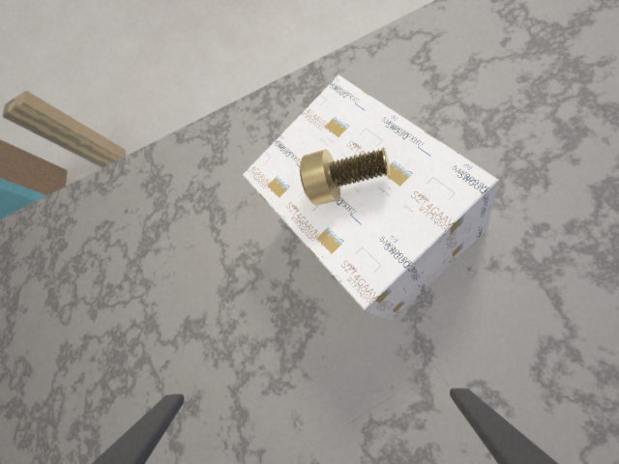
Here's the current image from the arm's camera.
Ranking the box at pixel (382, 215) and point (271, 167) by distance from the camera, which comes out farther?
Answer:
point (271, 167)
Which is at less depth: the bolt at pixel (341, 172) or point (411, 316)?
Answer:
the bolt at pixel (341, 172)
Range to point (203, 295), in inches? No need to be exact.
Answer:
13 in
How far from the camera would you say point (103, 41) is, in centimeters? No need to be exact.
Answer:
186 cm
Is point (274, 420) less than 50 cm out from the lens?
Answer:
yes
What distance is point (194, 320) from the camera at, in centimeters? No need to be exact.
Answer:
32 cm
